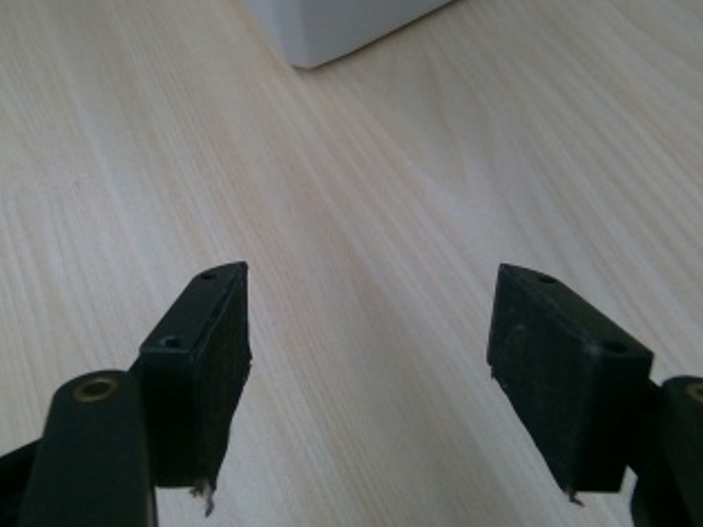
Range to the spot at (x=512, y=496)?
0.171 m
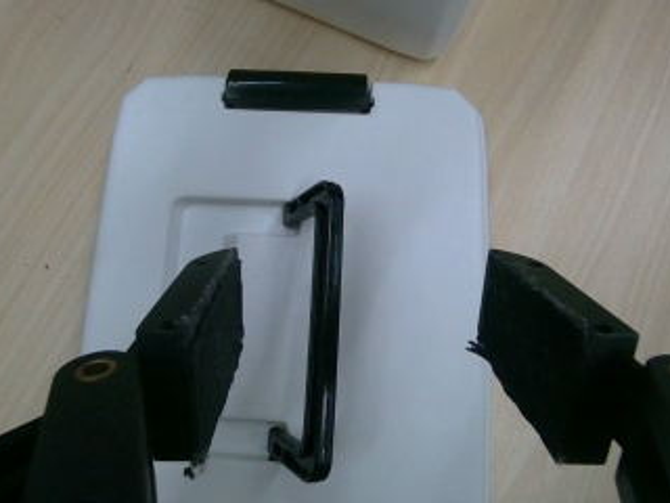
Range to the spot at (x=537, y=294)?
0.083 m
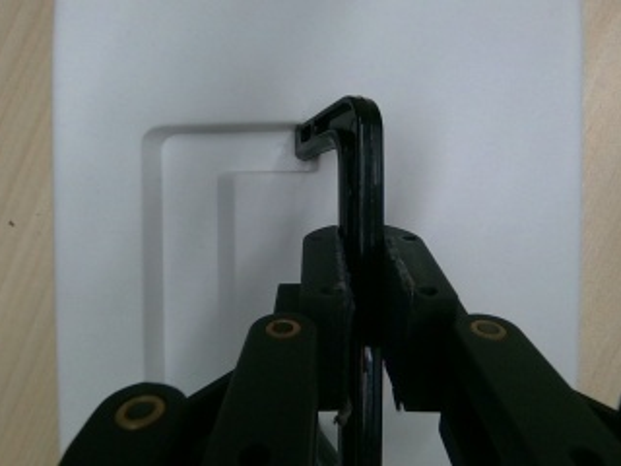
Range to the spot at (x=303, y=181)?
0.137 m
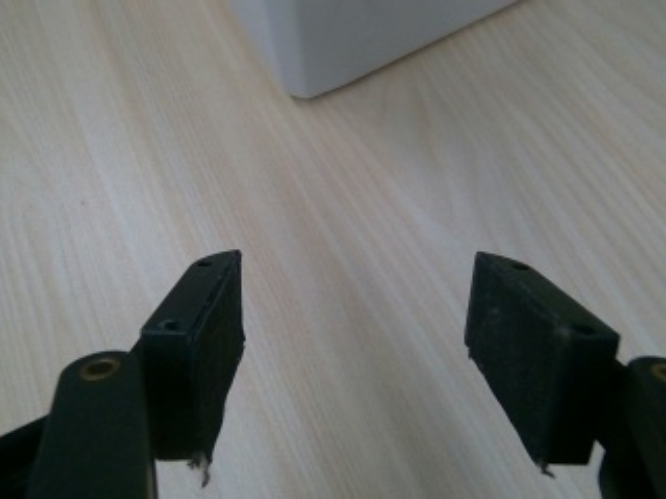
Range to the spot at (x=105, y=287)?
0.192 m
